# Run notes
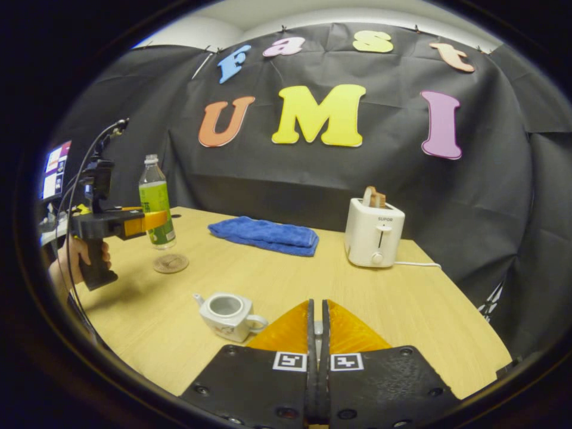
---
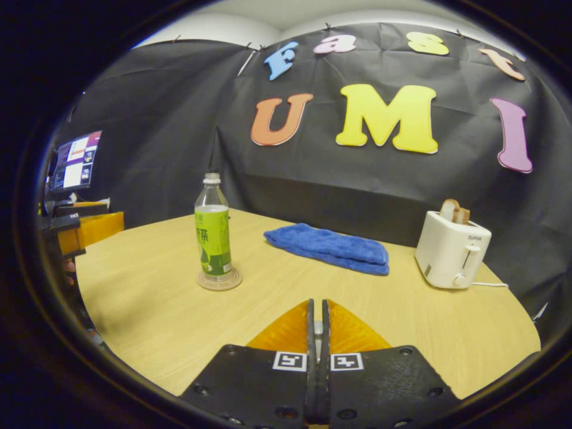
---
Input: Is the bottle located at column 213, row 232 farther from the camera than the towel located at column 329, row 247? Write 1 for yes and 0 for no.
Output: 0
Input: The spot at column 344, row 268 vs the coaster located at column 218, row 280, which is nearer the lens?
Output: the coaster located at column 218, row 280
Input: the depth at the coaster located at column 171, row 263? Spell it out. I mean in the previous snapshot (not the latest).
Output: forty centimetres
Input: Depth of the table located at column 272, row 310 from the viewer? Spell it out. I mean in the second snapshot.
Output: twenty-seven centimetres
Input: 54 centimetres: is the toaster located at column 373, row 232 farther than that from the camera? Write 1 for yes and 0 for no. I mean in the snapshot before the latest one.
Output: 0
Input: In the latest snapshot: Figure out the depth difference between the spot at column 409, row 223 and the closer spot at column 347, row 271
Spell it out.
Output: eleven centimetres
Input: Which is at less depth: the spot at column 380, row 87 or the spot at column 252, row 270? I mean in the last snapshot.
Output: the spot at column 252, row 270
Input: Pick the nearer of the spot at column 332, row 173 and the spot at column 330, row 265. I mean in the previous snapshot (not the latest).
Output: the spot at column 330, row 265
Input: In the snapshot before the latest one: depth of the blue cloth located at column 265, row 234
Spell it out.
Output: fifty-nine centimetres
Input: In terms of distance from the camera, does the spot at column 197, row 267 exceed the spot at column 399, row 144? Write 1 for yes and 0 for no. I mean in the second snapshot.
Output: 0
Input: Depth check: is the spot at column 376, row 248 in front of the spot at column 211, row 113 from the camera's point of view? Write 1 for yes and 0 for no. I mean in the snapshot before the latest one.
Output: 1
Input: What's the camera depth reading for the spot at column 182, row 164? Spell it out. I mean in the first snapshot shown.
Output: eighty-nine centimetres
